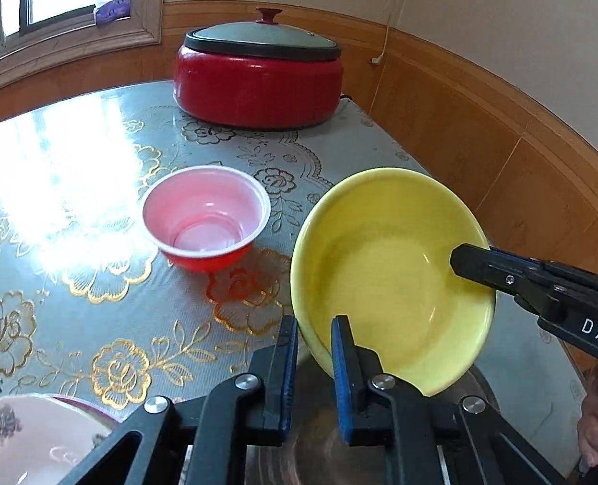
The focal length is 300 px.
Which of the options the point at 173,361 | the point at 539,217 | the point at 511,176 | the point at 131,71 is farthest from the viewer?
the point at 131,71

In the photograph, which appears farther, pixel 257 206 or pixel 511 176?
pixel 511 176

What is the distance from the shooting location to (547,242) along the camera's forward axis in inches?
29.99

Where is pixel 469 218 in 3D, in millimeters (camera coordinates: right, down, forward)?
(97, -14, 148)

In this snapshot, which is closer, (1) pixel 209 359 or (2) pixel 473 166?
(1) pixel 209 359

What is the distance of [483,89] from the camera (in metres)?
0.881

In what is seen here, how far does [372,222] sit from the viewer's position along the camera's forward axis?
16.6 centimetres

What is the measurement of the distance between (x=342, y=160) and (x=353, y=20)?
1.208 metres

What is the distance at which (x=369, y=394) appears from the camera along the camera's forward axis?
0.245 feet

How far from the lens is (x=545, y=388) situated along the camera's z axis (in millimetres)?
219

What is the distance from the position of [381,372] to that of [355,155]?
42.4 centimetres

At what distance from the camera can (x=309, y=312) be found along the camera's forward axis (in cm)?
12.5

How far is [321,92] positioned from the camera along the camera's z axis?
45.2cm

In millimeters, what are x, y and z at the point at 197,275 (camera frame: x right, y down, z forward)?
(-95, 30, 262)

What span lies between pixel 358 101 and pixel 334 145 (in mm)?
1254

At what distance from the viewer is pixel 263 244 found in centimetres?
30.2

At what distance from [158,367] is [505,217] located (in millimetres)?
1172

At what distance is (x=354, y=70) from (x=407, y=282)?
5.027 ft

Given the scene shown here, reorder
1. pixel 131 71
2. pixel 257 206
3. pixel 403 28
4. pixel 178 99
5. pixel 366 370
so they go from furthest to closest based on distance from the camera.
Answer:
pixel 403 28 > pixel 131 71 > pixel 178 99 > pixel 257 206 > pixel 366 370

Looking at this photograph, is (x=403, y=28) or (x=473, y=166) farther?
(x=403, y=28)

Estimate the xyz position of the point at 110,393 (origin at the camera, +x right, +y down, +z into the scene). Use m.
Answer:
(-0.148, 0.116, 0.173)

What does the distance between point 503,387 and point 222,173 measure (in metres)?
0.364

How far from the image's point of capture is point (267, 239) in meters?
0.307
